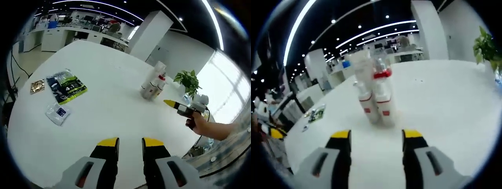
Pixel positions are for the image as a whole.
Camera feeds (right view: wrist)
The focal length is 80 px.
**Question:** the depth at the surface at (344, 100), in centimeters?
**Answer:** Around 40.9 centimeters.

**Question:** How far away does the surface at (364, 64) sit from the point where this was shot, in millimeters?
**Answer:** It's about 174 millimeters away.

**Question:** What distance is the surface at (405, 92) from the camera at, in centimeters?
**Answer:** The camera is 31.2 centimeters from the surface at (405, 92).

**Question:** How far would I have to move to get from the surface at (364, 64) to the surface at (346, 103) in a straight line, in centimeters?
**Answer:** That's roughly 25.2 centimeters.

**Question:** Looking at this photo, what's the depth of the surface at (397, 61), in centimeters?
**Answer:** About 230.7 centimeters.

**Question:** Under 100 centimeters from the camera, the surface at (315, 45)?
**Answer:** No.

